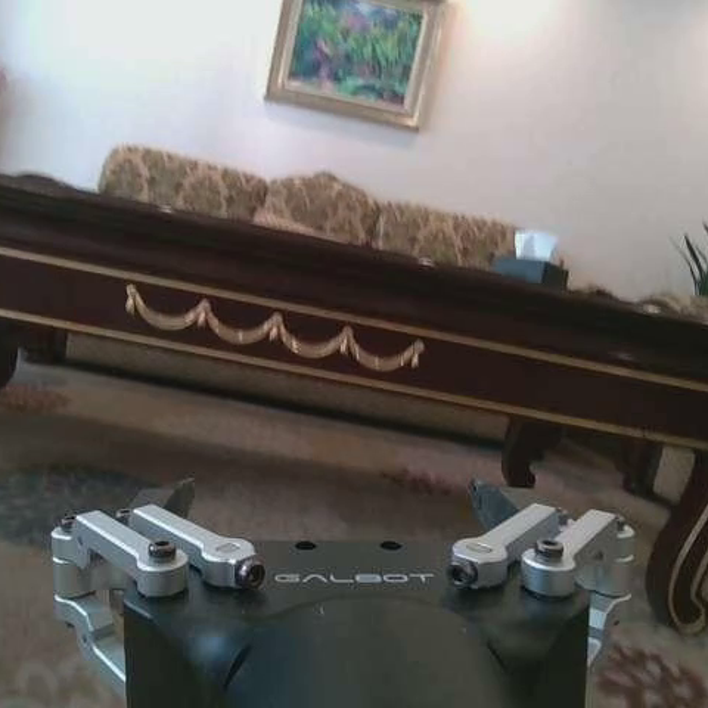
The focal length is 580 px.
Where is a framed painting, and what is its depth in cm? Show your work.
Pixel: (353, 58)
Edges: (278, 34), (433, 66)
Size in pixels = √((433 - 278)² + (66 - 34)²) = 158 px
Actual size ≈ 79.9 cm
Distance from the camera = focal length · actual size / size in pixels = 580 · 79.9 / 158 = 293.3 cm
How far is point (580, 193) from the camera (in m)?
3.009
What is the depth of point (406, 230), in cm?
270.3
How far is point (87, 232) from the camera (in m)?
0.849
